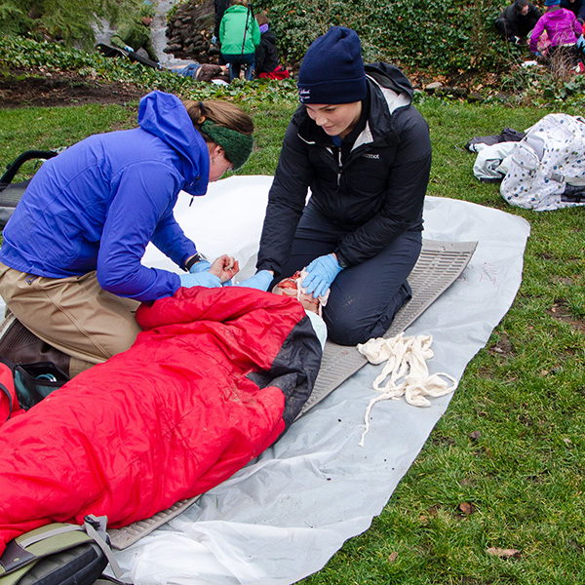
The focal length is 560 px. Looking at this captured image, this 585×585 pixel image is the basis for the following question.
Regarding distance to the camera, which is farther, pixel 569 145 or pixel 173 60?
pixel 173 60

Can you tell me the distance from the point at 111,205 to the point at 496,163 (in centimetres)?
385

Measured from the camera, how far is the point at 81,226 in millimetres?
2648

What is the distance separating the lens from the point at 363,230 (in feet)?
11.1

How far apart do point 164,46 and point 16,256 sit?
536 inches

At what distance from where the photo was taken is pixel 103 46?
36.6 feet

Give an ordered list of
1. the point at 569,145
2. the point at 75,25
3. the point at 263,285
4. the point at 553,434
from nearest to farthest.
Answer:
the point at 553,434 → the point at 263,285 → the point at 569,145 → the point at 75,25

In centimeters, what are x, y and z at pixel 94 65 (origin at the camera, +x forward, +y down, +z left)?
(960, -389, 340)

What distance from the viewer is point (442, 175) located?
541 cm

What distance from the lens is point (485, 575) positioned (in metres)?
2.02

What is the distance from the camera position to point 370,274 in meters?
3.42

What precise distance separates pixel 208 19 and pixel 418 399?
1395cm

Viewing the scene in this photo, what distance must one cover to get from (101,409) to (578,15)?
10.8 metres

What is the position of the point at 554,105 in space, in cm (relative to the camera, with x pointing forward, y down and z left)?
(722, -241, -338)

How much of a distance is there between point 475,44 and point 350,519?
1107 cm

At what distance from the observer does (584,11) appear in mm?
9516

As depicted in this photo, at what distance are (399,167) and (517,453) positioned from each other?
1617 millimetres

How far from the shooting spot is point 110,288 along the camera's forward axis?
8.57ft

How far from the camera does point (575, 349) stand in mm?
3135

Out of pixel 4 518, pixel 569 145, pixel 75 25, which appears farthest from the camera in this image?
pixel 75 25

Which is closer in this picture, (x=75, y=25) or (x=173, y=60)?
(x=75, y=25)

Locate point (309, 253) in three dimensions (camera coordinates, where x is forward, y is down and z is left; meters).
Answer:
(3.70, -0.26, -0.11)

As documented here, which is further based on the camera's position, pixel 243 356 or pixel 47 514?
pixel 243 356
